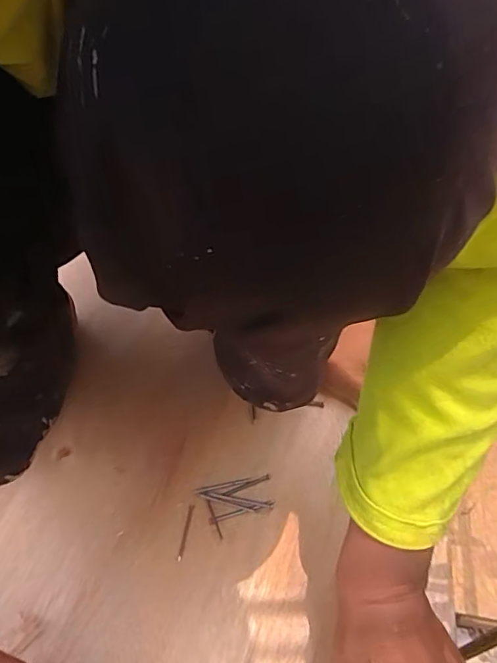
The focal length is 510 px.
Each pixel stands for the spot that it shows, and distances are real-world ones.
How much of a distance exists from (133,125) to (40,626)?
34.2 centimetres

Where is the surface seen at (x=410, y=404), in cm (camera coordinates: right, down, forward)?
(8.1, 3.7, 25.3)

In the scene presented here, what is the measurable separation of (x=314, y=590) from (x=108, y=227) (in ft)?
0.95

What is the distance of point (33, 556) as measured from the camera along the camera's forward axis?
0.39 metres

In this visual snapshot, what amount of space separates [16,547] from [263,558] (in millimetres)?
193

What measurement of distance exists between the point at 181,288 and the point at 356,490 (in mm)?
151

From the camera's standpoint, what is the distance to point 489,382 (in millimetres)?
234

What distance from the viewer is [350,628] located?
28.0cm

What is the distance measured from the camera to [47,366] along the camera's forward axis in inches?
13.85

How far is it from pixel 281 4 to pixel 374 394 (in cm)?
19.0

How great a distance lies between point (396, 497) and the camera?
271 mm

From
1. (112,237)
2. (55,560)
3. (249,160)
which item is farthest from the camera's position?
(55,560)

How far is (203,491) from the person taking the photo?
41.3 cm

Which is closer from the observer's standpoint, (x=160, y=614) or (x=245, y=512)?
(x=160, y=614)

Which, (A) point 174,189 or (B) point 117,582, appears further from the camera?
(B) point 117,582

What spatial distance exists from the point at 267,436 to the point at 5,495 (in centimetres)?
22.4

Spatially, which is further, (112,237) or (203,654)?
(203,654)

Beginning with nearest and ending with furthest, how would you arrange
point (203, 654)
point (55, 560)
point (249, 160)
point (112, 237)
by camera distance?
point (249, 160)
point (112, 237)
point (203, 654)
point (55, 560)

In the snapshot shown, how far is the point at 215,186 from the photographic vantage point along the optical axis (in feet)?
0.78

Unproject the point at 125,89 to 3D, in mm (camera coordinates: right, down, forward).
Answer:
(-57, -112, 234)

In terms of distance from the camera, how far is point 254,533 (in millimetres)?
390

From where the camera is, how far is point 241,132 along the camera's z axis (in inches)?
8.86

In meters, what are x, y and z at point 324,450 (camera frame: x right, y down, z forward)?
(0.065, 0.103, 0.436)
